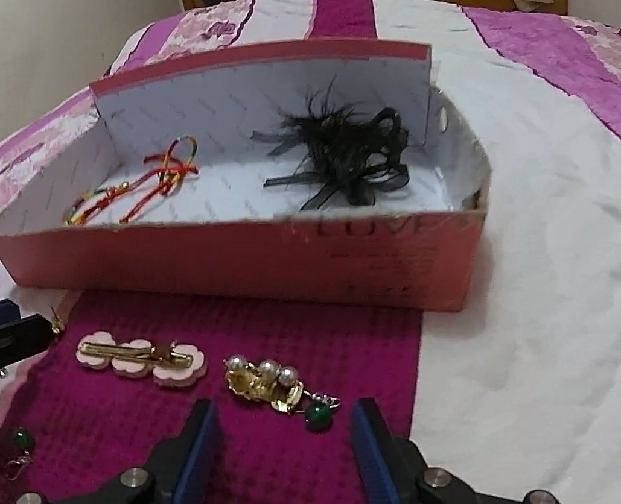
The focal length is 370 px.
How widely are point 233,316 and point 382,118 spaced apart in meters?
0.153

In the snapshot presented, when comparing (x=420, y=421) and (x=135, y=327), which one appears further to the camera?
(x=135, y=327)

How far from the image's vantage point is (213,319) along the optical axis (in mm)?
151

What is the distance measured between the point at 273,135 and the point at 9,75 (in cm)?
191.0

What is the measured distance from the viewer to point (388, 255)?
0.434 feet

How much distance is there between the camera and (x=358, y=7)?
94.2 centimetres

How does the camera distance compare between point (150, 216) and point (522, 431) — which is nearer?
point (522, 431)

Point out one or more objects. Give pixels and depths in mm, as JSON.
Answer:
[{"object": "brooch", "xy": [276, 382], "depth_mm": 125}]

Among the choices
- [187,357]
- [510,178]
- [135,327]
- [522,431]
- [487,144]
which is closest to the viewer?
[522,431]

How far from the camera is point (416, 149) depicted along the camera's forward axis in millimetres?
261

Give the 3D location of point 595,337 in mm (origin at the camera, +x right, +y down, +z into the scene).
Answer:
(126, 30, 123)

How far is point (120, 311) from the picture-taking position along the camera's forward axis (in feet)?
0.525

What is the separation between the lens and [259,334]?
0.470ft

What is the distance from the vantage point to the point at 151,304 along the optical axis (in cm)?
16.1

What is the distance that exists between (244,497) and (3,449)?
0.378 feet

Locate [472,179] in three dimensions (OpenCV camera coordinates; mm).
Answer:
(80, -38, 170)

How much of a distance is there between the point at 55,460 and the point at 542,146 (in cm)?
37.3

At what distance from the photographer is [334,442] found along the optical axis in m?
0.106
